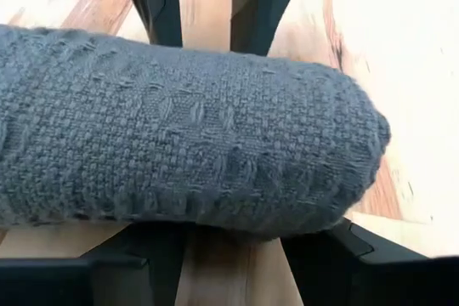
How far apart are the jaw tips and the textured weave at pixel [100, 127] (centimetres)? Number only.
6.6

